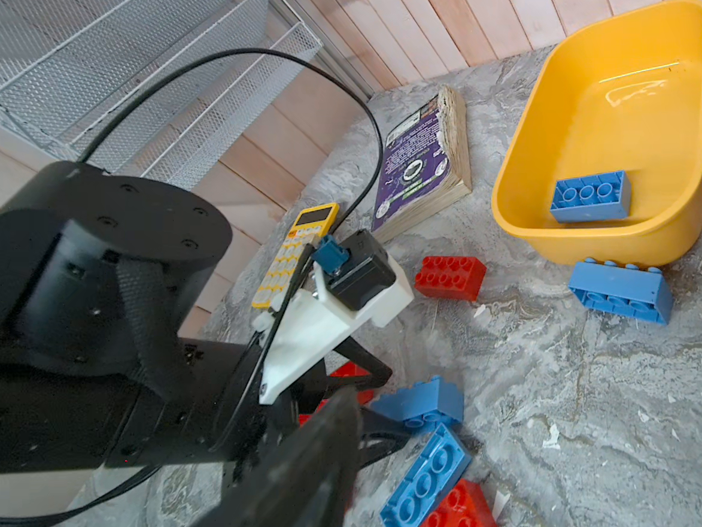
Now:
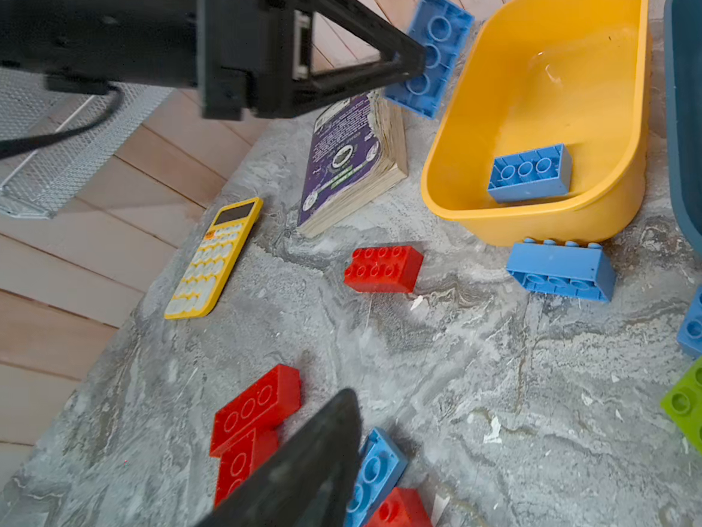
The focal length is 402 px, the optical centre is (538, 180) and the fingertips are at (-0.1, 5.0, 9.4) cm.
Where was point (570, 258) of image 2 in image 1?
[630, 280]
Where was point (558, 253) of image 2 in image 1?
[619, 274]
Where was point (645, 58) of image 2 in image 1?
out of view
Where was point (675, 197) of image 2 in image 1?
out of view
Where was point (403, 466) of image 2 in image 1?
[467, 461]
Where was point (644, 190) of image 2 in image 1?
out of view
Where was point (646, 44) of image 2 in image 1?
out of view
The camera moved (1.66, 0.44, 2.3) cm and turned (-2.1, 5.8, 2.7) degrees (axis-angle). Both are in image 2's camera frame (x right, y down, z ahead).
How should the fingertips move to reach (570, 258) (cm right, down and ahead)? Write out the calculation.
In image 1: (630, 280)
Lens distortion: small
Without the rotation = (630, 280) rotated by (2.1, -5.8, -2.7) degrees = (592, 259)
Parallax in x = 592 - 570 = 22 px
Pixels from centre = 592 - 538 = 54 px
Depth = (focal length * move right - pixels from centre * move ahead) / parallax = (402 * 1.66 - 54 * 2.3) / 22 = (667.32 - 124.2) / 22 = 543.12 / 22 = 24.7 cm
Right of the camera ≈ 2.0 cm
Down from the camera ≈ 4.5 cm
From the fingertips = (right, down, depth) - fingertips = (2.0, 4.5, 24.7) - (-0.1, 5.0, 9.4) = (2.1, -0.5, 15.3) cm
If I closed now, would that point be between the fingertips? no
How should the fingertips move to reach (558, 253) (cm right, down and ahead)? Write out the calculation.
In image 1: (619, 274)
Lens distortion: small
Without the rotation = (619, 274) rotated by (2.1, -5.8, -2.7) degrees = (581, 254)
Parallax in x = 581 - 558 = 23 px
Pixels from centre = 581 - 538 = 43 px
Depth = (focal length * move right - pixels from centre * move ahead) / parallax = (402 * 1.66 - 43 * 2.3) / 23 = (667.32 - 98.9) / 23 = 568.42 / 23 = 24.7 cm
Right of the camera ≈ 1.3 cm
Down from the camera ≈ 4.2 cm
From the fingertips = (right, down, depth) - fingertips = (1.3, 4.2, 24.7) - (-0.1, 5.0, 9.4) = (1.4, -0.8, 15.3) cm
If I closed now, would that point be between the fingertips? no
